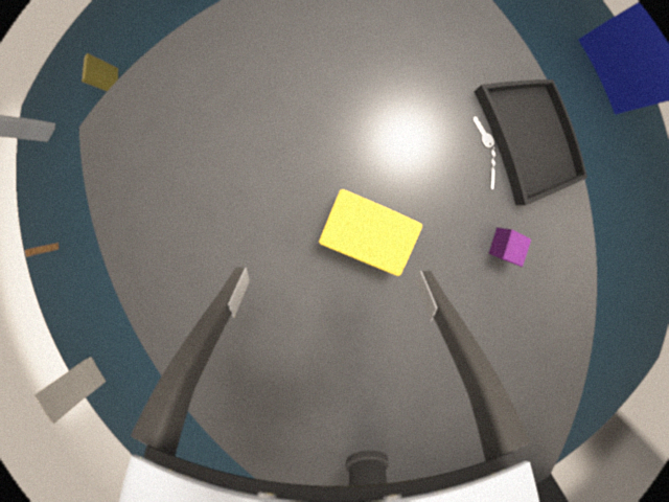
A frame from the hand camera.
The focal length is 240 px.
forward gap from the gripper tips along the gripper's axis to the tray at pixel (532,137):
0.20 m
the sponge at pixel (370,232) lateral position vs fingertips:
0.04 m right
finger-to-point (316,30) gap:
0.36 m
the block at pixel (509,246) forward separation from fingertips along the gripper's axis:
0.10 m
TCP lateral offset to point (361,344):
0.04 m right
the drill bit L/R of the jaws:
right
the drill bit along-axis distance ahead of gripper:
0.17 m
